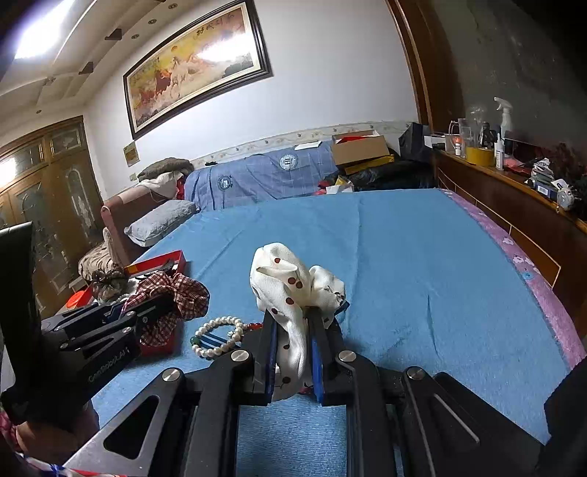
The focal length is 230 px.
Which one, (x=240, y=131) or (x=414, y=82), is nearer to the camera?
(x=414, y=82)

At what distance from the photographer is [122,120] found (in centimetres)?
199.4

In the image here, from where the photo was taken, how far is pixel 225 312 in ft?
0.977

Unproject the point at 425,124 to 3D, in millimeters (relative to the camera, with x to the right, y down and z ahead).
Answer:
(919, -867, 1122)

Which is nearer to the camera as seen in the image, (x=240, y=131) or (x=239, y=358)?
(x=239, y=358)

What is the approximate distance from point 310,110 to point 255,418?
197.1 cm

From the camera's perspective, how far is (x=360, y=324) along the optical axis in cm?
23.5

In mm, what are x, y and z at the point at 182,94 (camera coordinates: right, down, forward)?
(-1107, -1647, 1717)

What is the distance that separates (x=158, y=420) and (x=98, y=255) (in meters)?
3.050

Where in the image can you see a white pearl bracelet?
(220, 338)

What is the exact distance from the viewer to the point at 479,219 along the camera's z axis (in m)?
0.348

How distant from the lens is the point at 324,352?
3.06 inches

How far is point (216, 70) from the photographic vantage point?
5.018ft

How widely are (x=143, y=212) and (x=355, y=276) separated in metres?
2.009

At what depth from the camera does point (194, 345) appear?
240 mm

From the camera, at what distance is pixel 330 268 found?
1.120 ft

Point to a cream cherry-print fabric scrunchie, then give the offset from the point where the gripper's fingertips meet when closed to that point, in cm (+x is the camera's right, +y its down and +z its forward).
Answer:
(290, 290), offset (-0.1, -1.8, -1.8)

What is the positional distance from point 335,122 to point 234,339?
6.074 feet

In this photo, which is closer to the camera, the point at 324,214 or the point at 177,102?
the point at 324,214
